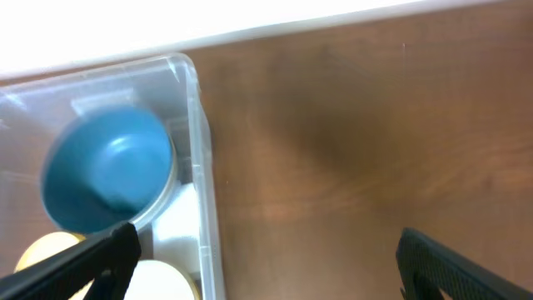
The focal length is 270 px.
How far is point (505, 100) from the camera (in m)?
0.421
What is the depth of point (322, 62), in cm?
47.9
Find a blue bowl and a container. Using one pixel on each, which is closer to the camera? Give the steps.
Blue bowl: pixel (106, 173), depth ≈ 38.8 cm
Container: pixel (152, 83), depth ≈ 34.8 cm
Depths: 34.8 < 38.8
Closer to the camera: container
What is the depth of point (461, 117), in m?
0.417
